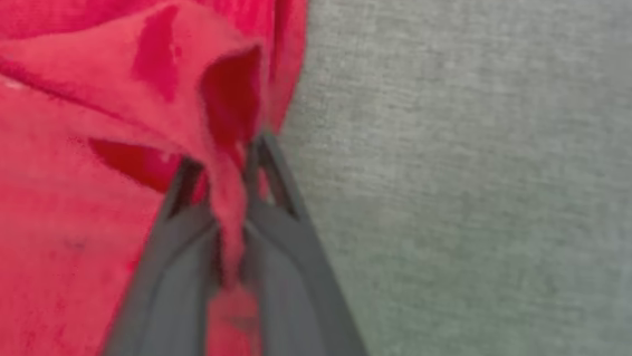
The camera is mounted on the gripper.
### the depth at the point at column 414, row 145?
13.2 cm

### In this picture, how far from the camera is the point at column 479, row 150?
13.2 cm

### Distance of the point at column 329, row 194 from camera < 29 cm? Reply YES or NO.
YES

